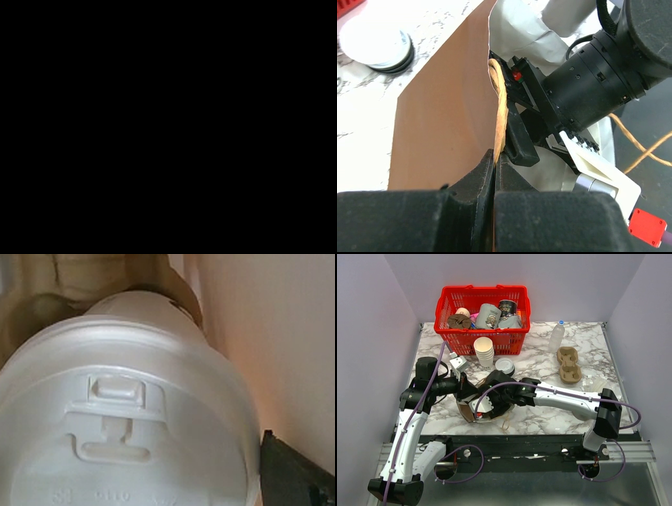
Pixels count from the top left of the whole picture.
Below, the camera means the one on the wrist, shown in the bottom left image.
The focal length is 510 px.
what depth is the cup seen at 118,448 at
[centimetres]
13.9 centimetres.
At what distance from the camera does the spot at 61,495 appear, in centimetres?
14.4 centimetres.
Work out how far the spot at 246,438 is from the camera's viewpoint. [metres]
0.141 metres.
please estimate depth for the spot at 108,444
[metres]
0.138 metres.
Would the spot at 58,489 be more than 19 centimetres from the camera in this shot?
Nope.
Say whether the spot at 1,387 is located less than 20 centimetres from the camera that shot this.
Yep.
